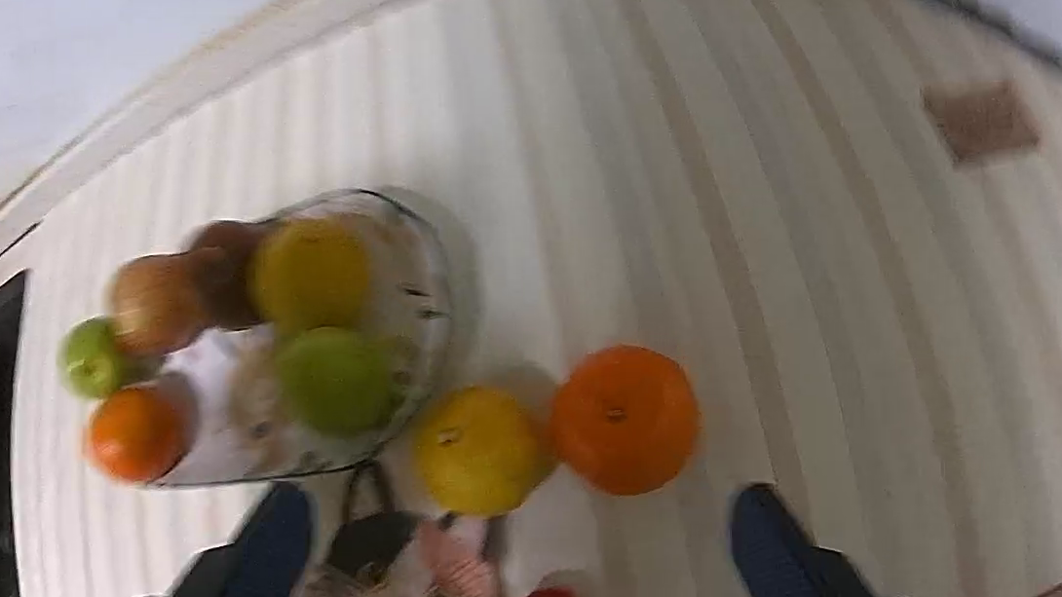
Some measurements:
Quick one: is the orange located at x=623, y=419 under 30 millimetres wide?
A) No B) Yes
A
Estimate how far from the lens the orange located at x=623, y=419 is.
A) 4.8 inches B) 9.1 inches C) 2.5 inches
B
